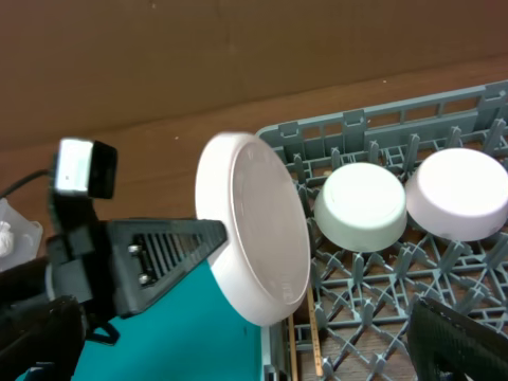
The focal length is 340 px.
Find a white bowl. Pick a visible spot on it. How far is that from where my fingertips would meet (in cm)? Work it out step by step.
Where the fingertips would meet: pixel (243, 315), depth ≈ 9.5 cm
White bowl: pixel (246, 195), depth ≈ 28.7 cm
Forward = object depth - fingertip depth = 28.7 - 9.5 = 19.2 cm
Right of the fingertips ≈ 0.1 cm
Down from the fingertips ≈ -3.0 cm
Total distance = √(forward² + right² + down²) = √(19.2² + 0.1² + (-3.0)²) = 19.4 cm
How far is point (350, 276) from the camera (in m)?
0.452
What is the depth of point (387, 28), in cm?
58.1
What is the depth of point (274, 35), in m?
0.594
